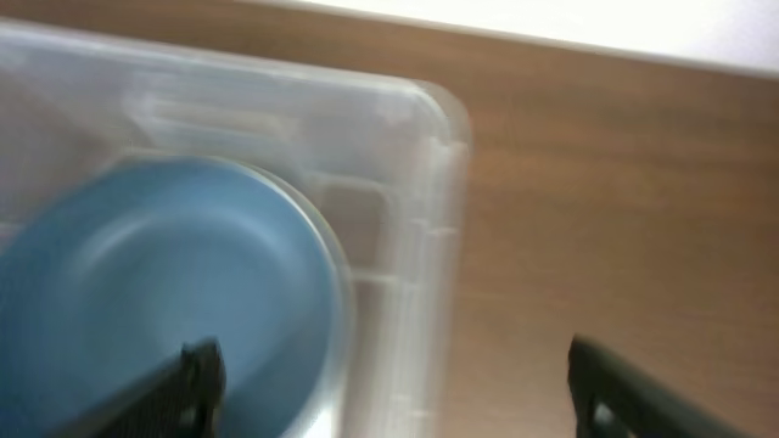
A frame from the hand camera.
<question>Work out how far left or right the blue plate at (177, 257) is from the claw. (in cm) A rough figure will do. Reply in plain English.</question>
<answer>With respect to the gripper tips, the lateral displacement of the blue plate at (177, 257) is 15cm to the left.</answer>
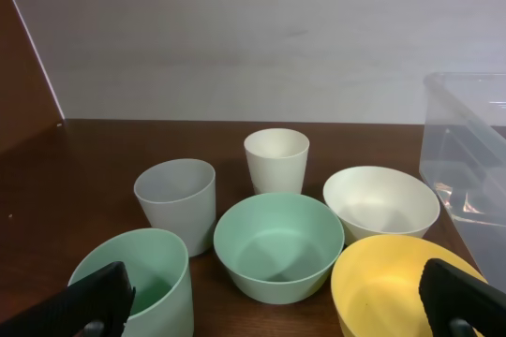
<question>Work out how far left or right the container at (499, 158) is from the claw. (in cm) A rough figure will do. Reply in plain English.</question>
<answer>With respect to the gripper tips, the lateral displacement of the container at (499, 158) is 17cm to the right.</answer>
